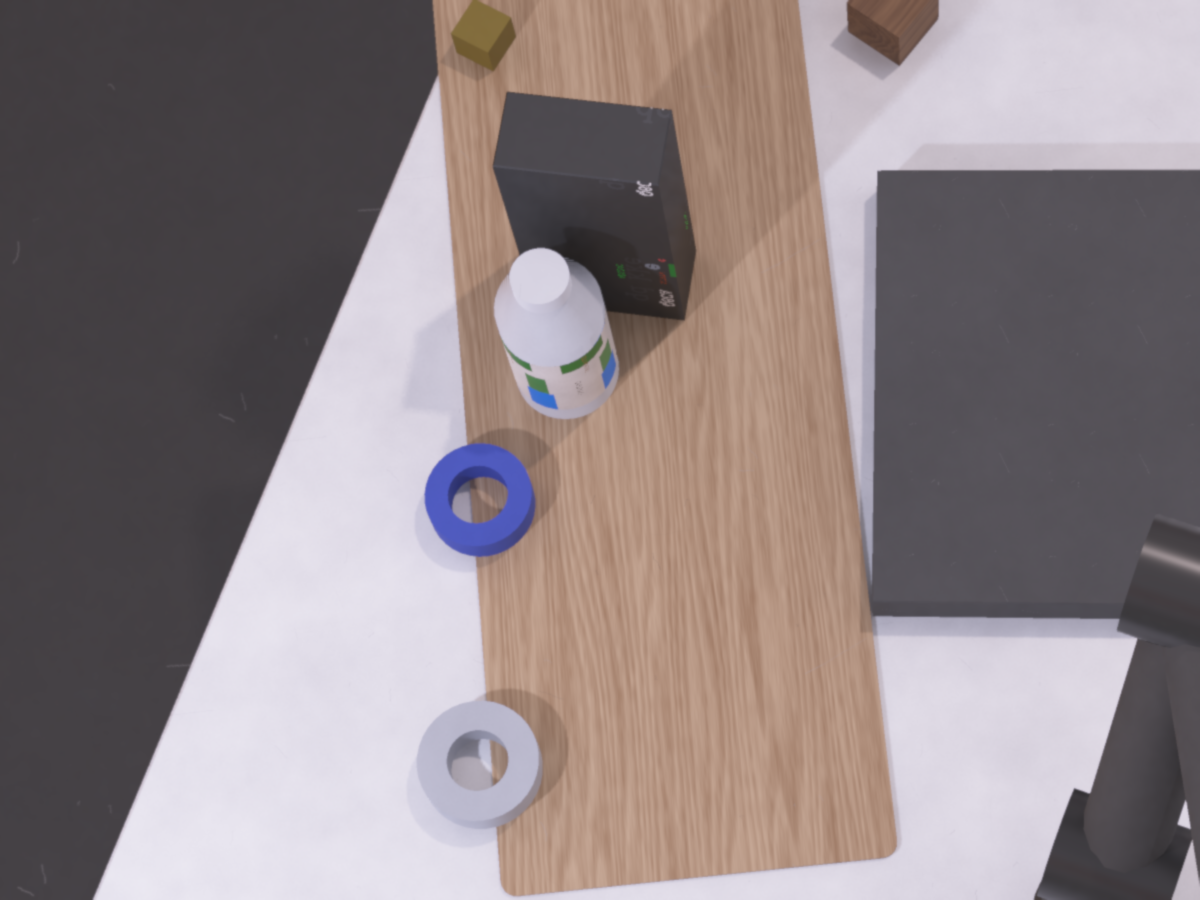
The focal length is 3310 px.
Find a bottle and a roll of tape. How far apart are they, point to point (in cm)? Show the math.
Bottle: at (556, 335), depth ≈ 167.7 cm
Roll of tape: at (469, 469), depth ≈ 175.4 cm
Difference in the image plane ≈ 8.3 cm
Depth difference = 175.4 - 167.7 = 7.7 cm
Distance = √(difference in the image plane² + depth difference²) = √(8.3² + 7.7²) = 11.3 cm
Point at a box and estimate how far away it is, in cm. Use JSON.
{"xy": [600, 196], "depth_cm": 164.0}
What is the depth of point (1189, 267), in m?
1.743
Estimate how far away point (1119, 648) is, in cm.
170.8
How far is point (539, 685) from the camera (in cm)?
172.8
